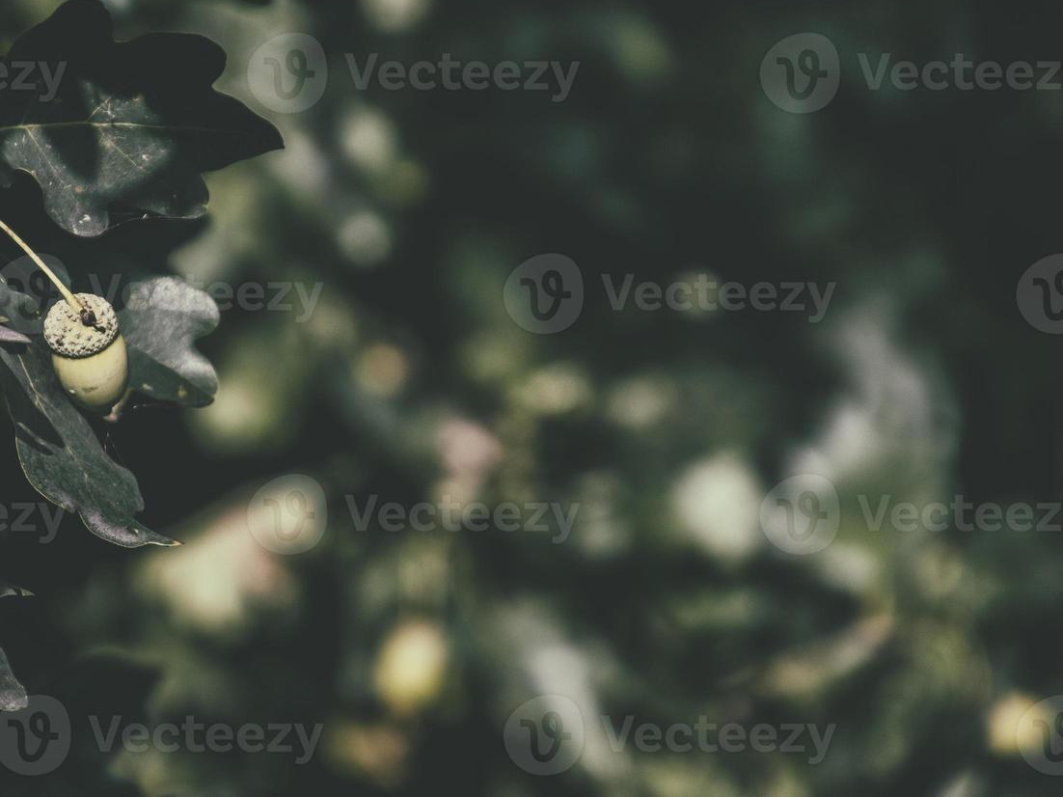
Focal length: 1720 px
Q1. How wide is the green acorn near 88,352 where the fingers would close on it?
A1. Around 1.6 cm across.

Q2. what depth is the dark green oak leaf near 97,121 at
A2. Approximately 35.1 cm.

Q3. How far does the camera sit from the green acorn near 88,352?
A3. It's roughly 35.9 cm from the lens.

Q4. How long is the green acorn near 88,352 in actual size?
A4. Looks like 2.5 cm.

